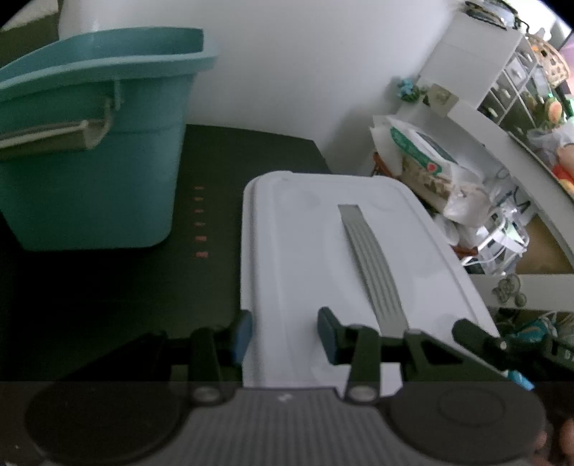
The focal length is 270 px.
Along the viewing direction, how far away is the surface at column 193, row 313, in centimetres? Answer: 17.7 centimetres
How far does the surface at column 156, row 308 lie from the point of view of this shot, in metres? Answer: 0.168 metres
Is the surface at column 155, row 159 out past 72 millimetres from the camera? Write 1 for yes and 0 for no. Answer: 1
